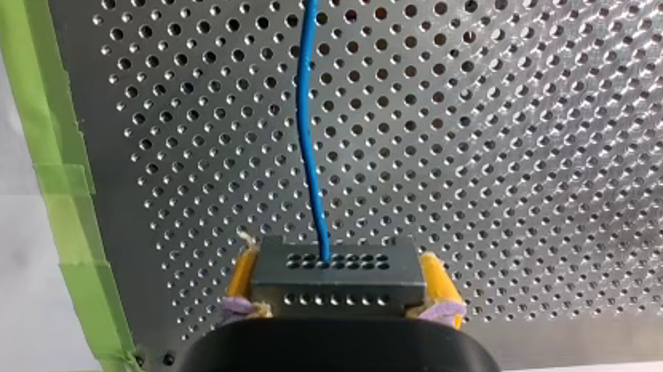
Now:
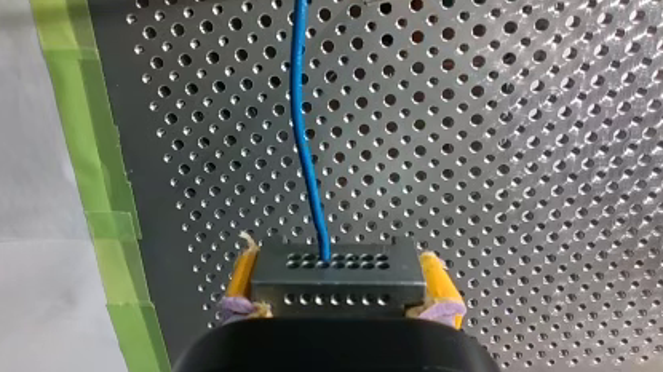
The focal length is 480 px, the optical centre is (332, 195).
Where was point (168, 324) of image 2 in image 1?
[125, 285]
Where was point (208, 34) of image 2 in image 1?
out of view
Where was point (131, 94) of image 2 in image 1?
[81, 37]
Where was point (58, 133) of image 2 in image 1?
[3, 79]
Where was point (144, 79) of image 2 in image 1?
[95, 20]
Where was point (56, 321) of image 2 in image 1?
[6, 283]
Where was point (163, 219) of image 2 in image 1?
[118, 173]
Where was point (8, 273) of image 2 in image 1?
out of view
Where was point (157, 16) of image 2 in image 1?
out of view
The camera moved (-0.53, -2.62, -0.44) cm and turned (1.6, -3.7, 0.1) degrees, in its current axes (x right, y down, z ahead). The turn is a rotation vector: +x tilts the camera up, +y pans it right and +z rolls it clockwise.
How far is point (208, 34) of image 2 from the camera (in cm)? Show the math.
In image 1: out of view, so can't triangulate
Depth by eye: about 33.0 cm
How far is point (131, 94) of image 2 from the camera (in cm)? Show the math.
In image 1: (81, 37)
Lens distortion: small
With the camera's turn undone = (81, 37) rotated by (-1.6, 3.7, -0.1) degrees = (121, 57)
Disparity in y = 57 - 94 = -37 px
Pixels from centre = 57 - 195 = -138 px
Depth = (focal length * move down - pixels from centre * move ahead) / disparity = (480 * (-2.62) - (-138) * (-0.44)) / (-37) = (-1257.6 - 60.72) / (-37) = -1318.32 / (-37) = 35.6 cm
